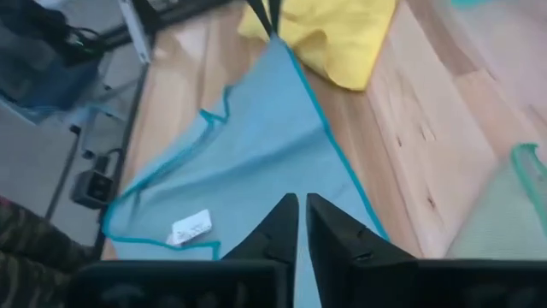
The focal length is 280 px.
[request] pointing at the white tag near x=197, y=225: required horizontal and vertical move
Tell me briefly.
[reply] That's 110 mm left and 151 mm down.
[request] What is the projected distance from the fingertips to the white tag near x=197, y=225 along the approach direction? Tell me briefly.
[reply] 205 mm along the approach axis.
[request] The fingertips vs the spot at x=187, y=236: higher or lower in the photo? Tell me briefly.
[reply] In the photo, the fingertips appear higher than the spot at x=187, y=236.
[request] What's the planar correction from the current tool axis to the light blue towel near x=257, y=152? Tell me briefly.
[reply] Go 33 mm left and 72 mm down.
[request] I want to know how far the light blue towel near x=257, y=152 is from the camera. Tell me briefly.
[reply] I'd estimate 379 mm.
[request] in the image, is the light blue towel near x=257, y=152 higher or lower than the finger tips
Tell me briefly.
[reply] In the image, the light blue towel near x=257, y=152 appears higher than the finger tips.
